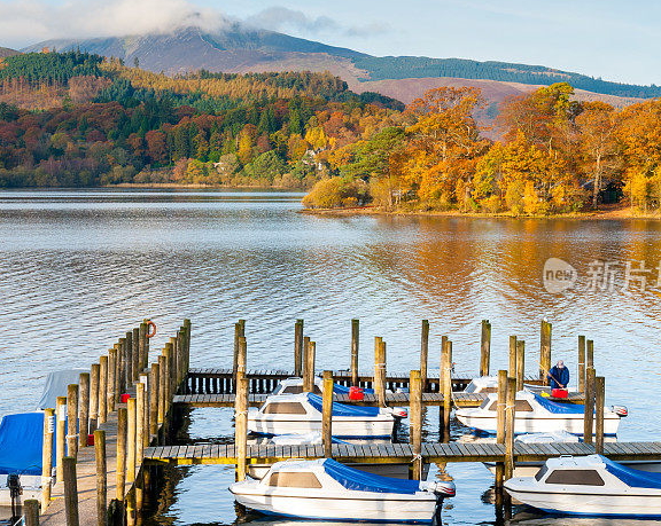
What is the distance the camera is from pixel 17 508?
71.6ft

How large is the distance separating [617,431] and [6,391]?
69.6 feet

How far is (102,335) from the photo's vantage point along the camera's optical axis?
1677 inches

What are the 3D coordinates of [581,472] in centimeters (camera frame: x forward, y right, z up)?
(2168, 600, -502)

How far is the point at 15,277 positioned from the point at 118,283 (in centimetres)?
795

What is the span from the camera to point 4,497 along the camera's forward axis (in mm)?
22012

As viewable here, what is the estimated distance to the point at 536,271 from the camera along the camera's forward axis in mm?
67989

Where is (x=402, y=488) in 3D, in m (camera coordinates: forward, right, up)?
(21.06, 1.66, -5.24)

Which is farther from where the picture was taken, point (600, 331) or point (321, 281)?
point (321, 281)

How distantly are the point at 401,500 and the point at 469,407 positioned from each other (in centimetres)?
886

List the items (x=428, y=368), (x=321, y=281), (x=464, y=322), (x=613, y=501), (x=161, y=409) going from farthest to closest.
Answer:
(x=321, y=281), (x=464, y=322), (x=428, y=368), (x=161, y=409), (x=613, y=501)

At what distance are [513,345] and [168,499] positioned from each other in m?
12.4

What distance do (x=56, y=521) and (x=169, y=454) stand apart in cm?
473

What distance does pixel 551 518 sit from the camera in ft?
71.9

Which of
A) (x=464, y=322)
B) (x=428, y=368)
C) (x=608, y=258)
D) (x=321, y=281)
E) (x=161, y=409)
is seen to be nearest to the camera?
(x=161, y=409)

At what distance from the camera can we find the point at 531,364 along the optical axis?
38.2m

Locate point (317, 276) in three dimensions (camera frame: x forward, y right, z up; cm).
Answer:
(6482, -94, -99)

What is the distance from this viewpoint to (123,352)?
1111 inches

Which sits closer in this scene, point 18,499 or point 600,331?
point 18,499

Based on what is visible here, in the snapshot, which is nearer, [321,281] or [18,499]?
[18,499]

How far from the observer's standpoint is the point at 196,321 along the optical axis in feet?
153

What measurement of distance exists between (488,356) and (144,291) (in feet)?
102

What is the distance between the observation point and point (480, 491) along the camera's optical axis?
78.9ft
